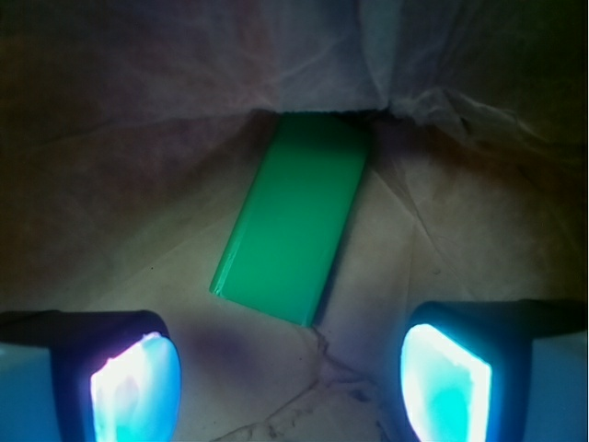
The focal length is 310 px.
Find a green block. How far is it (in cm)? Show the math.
Position in the image: (272, 271)
Edges: (247, 196), (343, 230)
Size in pixels = sqrt((343 - 247)^2 + (230 - 196)^2) = 102 px
Actual size: about 3.0 cm
Distance = focal length * actual size / size in pixels = 310 * 3.0 / 102 = 9.1 cm
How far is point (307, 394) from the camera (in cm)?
9.2
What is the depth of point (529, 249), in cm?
8.8
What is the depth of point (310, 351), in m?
0.095
